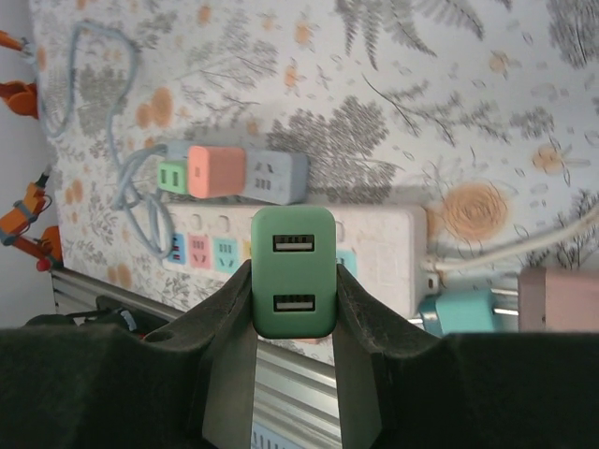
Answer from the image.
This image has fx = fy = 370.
Estimate the distance between the camera and the green USB charger plug @ x=295, y=271. -> 11.5 centimetres.
How much further from the lens than the light green plug @ x=170, y=175 is the point at x=101, y=215? -> 25.4 centimetres.
Range to the salmon plug @ x=217, y=170? -> 30.4 centimetres.
If I'm looking through this camera, how far away is the point at x=574, y=48? -> 20.2 centimetres.
Tell me the distance from the viewpoint to the point at x=242, y=67. -> 35.3 centimetres.
I wonder if the point at x=50, y=110 is further away from the camera than the point at x=340, y=105. -> Yes.
Estimate depth: the point at x=122, y=51. -> 47.4 centimetres.
Along the viewing direction, how far away is the point at x=429, y=325? -> 24.6 centimetres.
